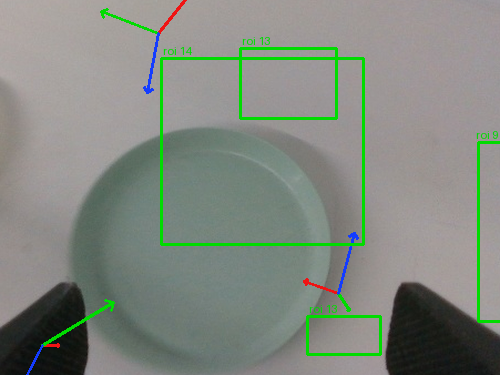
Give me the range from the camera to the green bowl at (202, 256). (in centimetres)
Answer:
36.9
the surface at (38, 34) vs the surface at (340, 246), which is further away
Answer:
surface at (38, 34)
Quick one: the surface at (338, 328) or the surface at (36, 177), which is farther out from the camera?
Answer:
surface at (36, 177)
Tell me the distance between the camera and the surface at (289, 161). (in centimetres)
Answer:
38.3
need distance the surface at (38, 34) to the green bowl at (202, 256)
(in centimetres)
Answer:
28.9
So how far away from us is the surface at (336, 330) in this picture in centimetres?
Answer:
34.3
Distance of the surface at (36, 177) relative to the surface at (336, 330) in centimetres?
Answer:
27.1
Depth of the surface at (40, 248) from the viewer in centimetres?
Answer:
38.9
